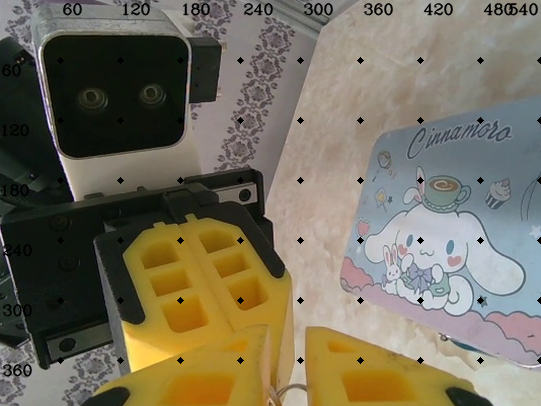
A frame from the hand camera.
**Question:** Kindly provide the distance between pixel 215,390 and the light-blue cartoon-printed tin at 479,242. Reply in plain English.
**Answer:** My estimate is 17.4 centimeters.

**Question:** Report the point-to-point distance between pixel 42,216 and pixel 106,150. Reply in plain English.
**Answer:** ~3.0 centimeters

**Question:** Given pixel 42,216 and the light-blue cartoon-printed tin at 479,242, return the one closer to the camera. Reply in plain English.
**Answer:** Pixel 42,216.

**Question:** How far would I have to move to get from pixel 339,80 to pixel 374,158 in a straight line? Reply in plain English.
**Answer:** Looks like 34.1 centimeters.

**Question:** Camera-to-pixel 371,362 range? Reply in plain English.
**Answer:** Depth: 7.2 centimeters.

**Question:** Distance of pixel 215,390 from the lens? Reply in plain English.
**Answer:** Estimated at 7.3 centimeters.

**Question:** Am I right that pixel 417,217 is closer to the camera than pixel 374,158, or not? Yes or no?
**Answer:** Yes.

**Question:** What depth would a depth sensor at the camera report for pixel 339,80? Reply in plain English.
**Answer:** Roughly 61.8 centimeters from the viewpoint.

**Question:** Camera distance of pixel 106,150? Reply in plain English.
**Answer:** Depth: 14.4 centimeters.

